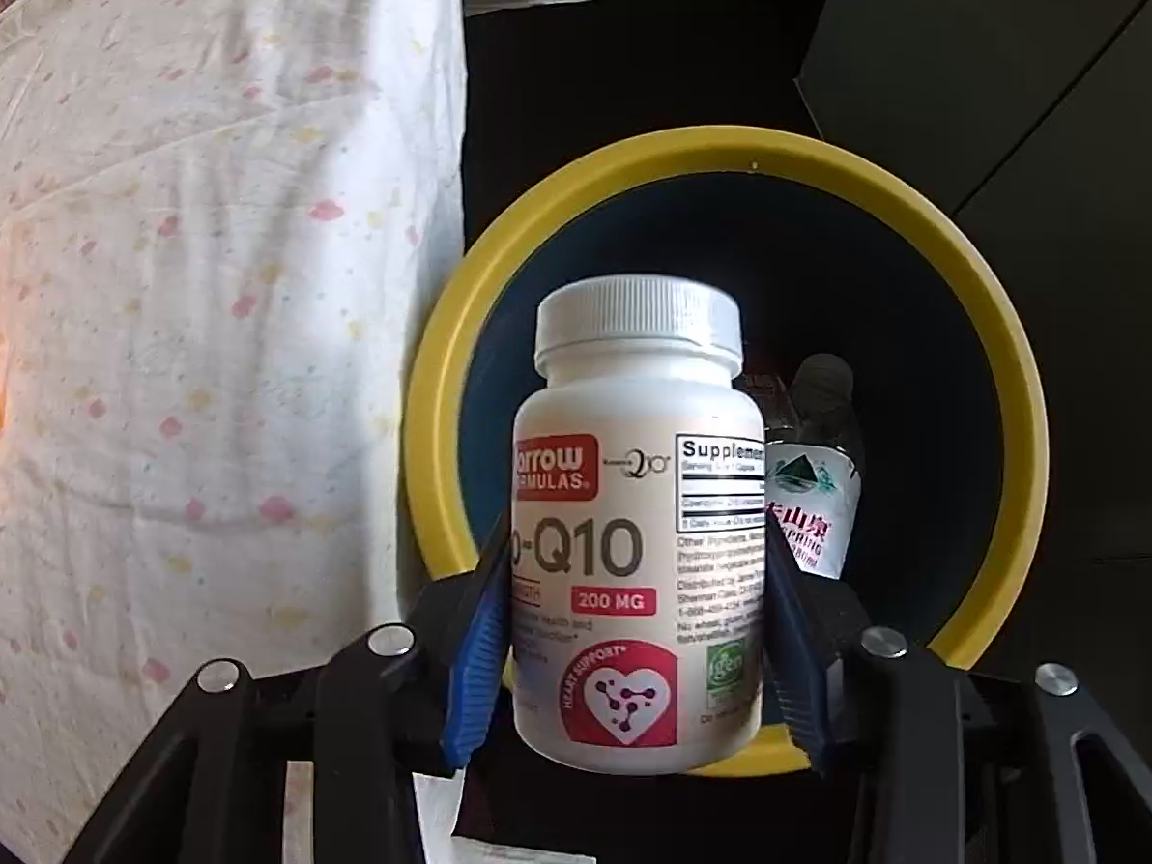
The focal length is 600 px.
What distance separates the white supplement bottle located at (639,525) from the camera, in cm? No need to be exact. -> Close to 9 centimetres.
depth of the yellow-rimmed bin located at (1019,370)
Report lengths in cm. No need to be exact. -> Roughly 19 centimetres.
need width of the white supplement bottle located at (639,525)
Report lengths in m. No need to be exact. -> 0.04 metres
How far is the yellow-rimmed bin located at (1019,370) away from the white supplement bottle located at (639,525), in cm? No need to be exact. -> Roughly 18 centimetres in a straight line.
